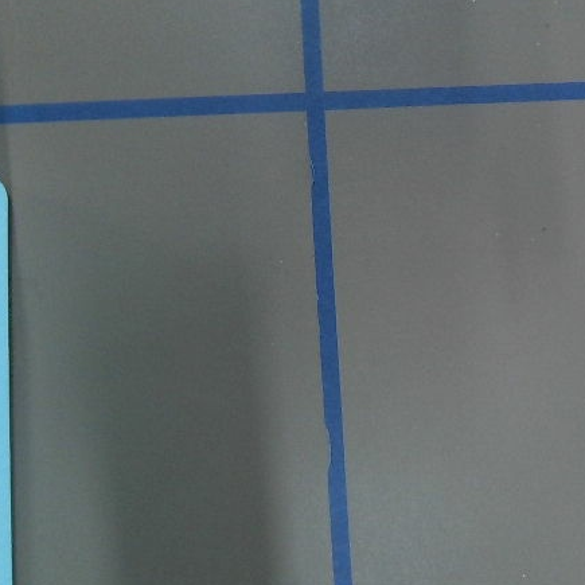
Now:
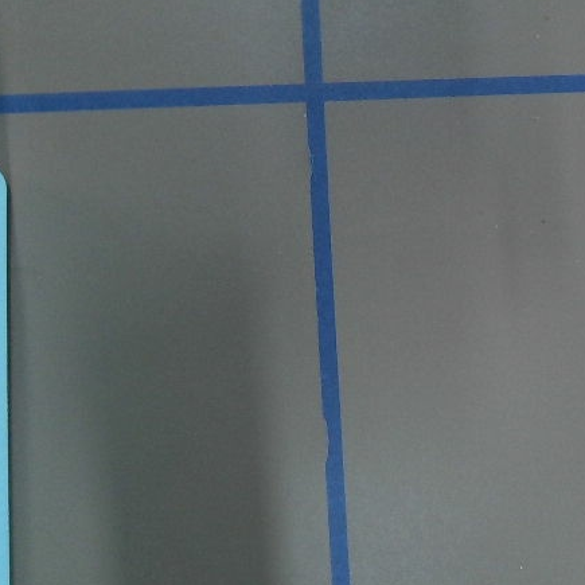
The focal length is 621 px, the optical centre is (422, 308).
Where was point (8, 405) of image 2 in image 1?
[10, 415]
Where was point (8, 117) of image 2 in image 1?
[9, 128]
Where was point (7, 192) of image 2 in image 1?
[8, 203]
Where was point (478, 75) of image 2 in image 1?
[478, 83]
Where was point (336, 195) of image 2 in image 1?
[337, 204]
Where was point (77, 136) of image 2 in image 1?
[78, 146]
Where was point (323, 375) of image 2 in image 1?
[325, 384]
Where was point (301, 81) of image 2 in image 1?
[302, 90]
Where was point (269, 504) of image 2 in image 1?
[271, 514]
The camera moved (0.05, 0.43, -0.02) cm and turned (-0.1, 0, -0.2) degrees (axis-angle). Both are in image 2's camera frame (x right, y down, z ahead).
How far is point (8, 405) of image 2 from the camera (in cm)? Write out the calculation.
In image 1: (10, 415)
Lens distortion: small
With the camera's turn undone = (10, 415) rotated by (0.1, 0, 0.2) degrees = (10, 412)
Parallax in y = 412 - 405 = 7 px, too small to triangulate
Depth by eye ≈ 33.4 cm
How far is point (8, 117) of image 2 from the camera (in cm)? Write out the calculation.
In image 1: (9, 128)
Lens distortion: small
With the camera's turn undone = (9, 128) rotated by (0.1, 0, 0.2) degrees = (9, 125)
Parallax in y = 125 - 117 = 8 px, too small to triangulate
Depth by eye ≈ 33.3 cm
